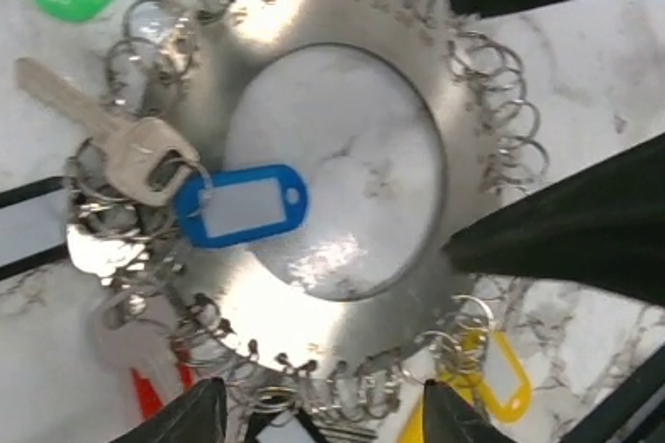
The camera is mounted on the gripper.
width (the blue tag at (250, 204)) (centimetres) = 2.2
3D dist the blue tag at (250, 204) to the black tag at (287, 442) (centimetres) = 8.2
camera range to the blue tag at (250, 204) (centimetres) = 20.9
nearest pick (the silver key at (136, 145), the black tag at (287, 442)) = silver key
